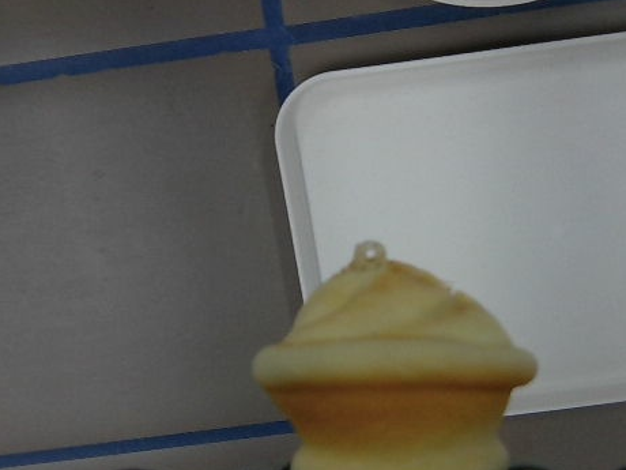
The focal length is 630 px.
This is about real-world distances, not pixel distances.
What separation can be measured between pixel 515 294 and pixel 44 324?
0.281 m

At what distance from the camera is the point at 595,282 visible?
1.205 ft

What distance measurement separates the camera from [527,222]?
1.166 feet

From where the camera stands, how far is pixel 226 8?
12.59 inches

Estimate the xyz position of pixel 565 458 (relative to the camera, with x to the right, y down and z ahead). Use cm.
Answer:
(16.5, 14.6, 41.4)

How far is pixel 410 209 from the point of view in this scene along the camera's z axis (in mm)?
355

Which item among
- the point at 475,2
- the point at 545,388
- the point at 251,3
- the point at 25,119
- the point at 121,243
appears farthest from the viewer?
the point at 545,388

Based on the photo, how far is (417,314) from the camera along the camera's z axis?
11.9 cm

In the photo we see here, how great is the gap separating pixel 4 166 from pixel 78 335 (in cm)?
10.9

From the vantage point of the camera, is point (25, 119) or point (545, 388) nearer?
point (25, 119)

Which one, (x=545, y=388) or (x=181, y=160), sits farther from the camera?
(x=545, y=388)

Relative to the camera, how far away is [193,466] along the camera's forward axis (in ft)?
1.392

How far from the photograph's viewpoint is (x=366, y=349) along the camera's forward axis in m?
0.109

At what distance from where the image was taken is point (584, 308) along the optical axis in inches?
14.71

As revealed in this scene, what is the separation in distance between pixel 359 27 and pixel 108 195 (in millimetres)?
166

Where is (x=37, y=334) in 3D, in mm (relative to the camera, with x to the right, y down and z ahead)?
(-166, 60, 392)

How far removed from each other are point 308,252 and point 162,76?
12.4 centimetres

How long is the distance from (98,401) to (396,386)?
1.132 feet

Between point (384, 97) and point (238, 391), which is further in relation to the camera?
point (238, 391)

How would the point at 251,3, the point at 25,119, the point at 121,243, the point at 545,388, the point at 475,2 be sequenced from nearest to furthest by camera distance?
the point at 475,2 → the point at 251,3 → the point at 25,119 → the point at 121,243 → the point at 545,388

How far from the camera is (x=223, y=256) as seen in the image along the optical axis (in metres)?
0.370

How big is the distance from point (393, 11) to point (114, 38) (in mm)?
145

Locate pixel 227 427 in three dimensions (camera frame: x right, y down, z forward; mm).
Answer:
(-54, 122, 413)
